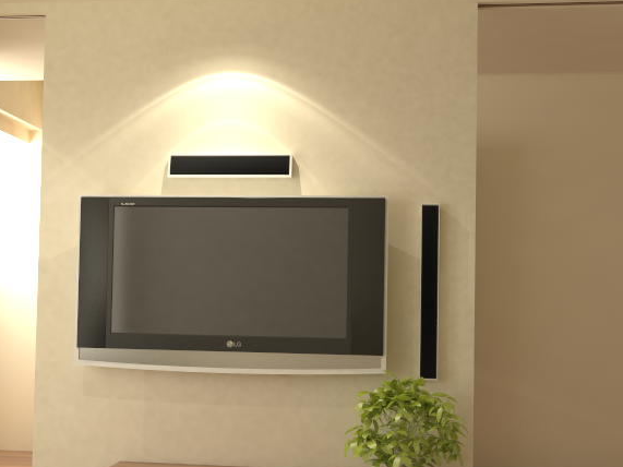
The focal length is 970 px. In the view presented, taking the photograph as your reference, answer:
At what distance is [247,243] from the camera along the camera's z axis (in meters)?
4.20

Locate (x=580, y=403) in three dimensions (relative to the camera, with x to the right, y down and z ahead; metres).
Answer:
(2.00, 1.27, 7.29)

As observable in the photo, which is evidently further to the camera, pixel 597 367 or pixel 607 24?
pixel 597 367

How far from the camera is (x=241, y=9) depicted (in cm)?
440

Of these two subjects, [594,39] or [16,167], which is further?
[16,167]

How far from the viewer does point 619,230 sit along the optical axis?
7.36 metres

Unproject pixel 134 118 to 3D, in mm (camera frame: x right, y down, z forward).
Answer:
(-809, -526, 4408)

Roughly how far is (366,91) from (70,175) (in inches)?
55.1

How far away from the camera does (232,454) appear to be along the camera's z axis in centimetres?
425

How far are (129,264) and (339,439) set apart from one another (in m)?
1.20

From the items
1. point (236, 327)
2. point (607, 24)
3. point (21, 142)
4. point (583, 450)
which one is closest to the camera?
point (236, 327)

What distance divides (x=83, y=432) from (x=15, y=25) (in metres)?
2.09

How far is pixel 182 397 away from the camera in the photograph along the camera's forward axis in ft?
14.1

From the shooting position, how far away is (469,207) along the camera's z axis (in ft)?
13.9

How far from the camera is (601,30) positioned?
16.1ft

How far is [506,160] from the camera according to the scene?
7476 mm

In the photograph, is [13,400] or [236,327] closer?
[236,327]

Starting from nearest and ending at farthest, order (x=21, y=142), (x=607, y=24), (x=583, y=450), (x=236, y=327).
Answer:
(x=236, y=327) → (x=607, y=24) → (x=583, y=450) → (x=21, y=142)

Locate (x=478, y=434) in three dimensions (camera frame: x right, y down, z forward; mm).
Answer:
(1257, 1520, 7337)

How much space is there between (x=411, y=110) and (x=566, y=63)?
166 centimetres

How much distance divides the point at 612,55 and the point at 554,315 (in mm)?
2544

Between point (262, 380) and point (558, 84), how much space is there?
423 centimetres

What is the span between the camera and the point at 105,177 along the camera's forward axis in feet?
14.4
